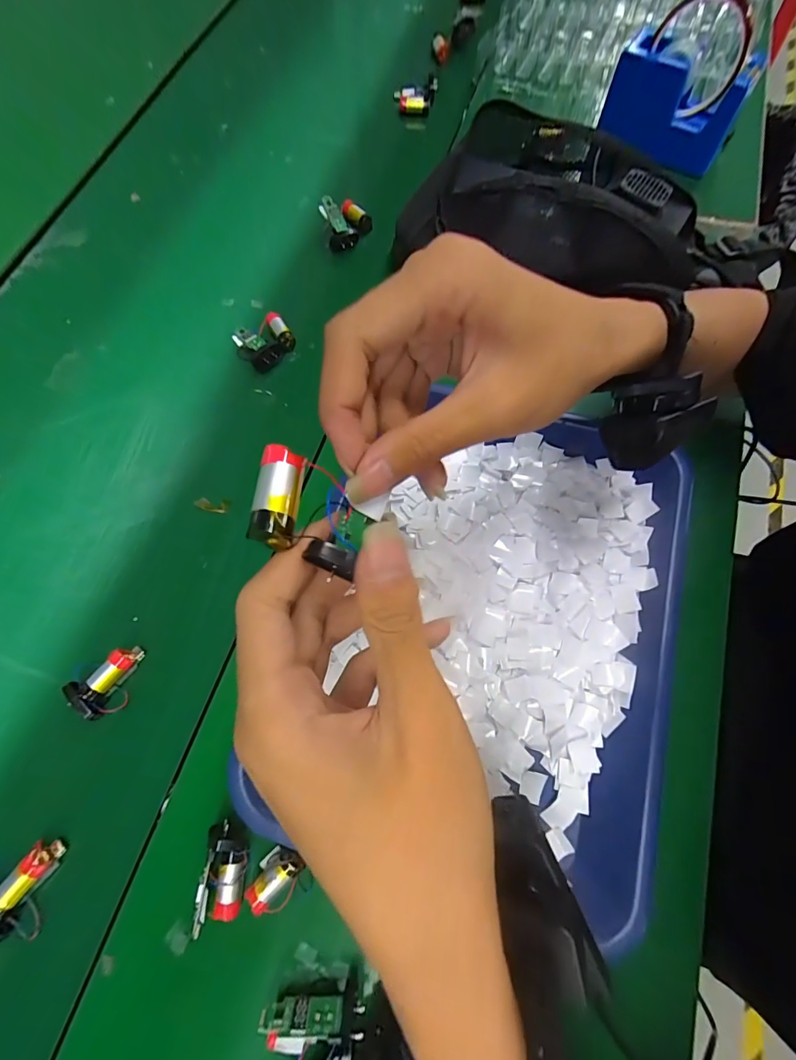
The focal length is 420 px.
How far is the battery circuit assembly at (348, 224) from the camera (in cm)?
44.4
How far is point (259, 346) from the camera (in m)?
0.39
